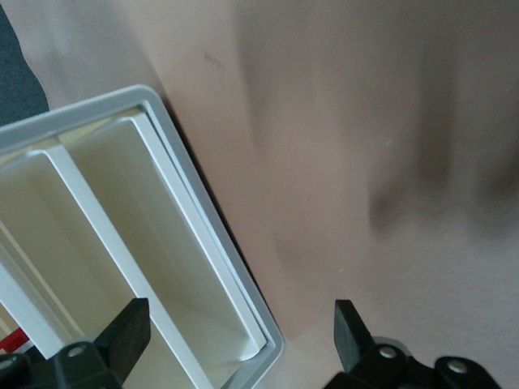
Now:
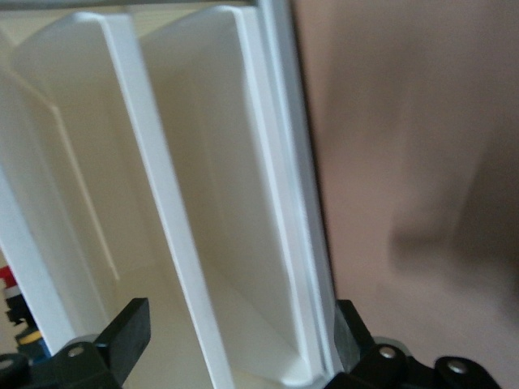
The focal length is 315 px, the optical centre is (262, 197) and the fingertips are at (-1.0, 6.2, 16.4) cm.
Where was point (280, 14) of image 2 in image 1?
[161, 114]
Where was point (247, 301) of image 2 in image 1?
[201, 313]
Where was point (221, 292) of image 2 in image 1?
[182, 315]
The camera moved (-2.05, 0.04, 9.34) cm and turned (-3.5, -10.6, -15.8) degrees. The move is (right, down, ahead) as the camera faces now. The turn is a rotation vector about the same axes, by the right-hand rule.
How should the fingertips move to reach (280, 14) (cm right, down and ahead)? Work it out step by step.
Match in image 1: (161, 114)
Lens distortion: small
Without the rotation = (161, 114) rotated by (3.5, 10.6, 15.8) degrees = (249, 80)
Disparity in y = 80 − 14 = 66 px
Pixels from centre = 80 − 197 = -117 px
Depth = (focal length × move down − pixels from centre × move ahead) ÷ disparity = (315 × 0.04 − (-117) × 9.34) ÷ 66 = (12.6 − (-1092.78)) ÷ 66 = 1105.38 ÷ 66 = 16.7 cm
Right of the camera = (x − centre x) × depth ÷ focal length = (280 − 262) × 16.7 ÷ 315 = 1.0 cm
Down from the camera = (y − centre y) × depth ÷ focal length = (14 − 197) × 16.7 ÷ 315 = -9.7 cm
From the fingertips = (right, down, depth) − fingertips = (1.0, -9.7, 16.7) − (-1.0, 6.2, 16.4) = (2.0, -15.9, 0.3) cm
Between the fingers? no
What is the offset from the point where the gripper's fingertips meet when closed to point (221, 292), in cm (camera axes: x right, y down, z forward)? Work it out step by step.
Match in image 1: (182, 315)
Lens distortion: small, but the shift is too small to rely on once the turn is undone
Depth by eye ≈ 37.4 cm
Right of the camera = (x − centre x) × depth ÷ focal length = (221 − 262) × 37.4 ÷ 315 = -4.9 cm
Down from the camera = (y − centre y) × depth ÷ focal length = (292 − 197) × 37.4 ÷ 315 = 11.3 cm
From the fingertips = (right, down, depth) − fingertips = (-4.9, 11.3, 37.4) − (-1.0, 6.2, 16.4) = (-3.9, 5.1, 21.0) cm
Between the fingers? no
